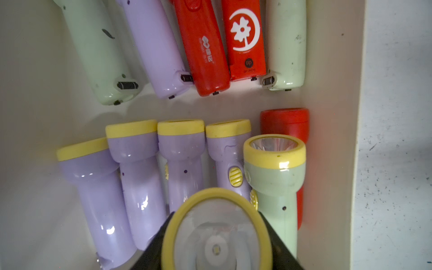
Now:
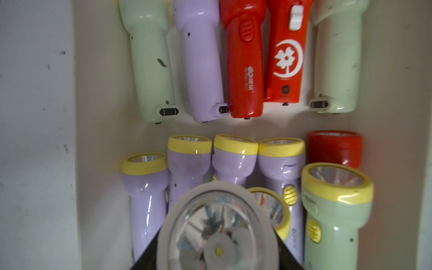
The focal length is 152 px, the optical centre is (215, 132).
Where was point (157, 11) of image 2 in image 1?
out of view
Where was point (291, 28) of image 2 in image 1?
out of view
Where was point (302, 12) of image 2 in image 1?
out of view
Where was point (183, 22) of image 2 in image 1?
out of view
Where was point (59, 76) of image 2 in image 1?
out of view
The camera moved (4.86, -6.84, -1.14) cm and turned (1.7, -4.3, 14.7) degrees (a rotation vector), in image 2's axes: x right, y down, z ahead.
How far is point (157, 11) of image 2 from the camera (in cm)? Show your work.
Same point in image 1: out of view, so can't triangulate
Depth: about 14.2 cm
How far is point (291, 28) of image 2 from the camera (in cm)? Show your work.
Same point in image 1: out of view, so can't triangulate
Depth: about 13.6 cm
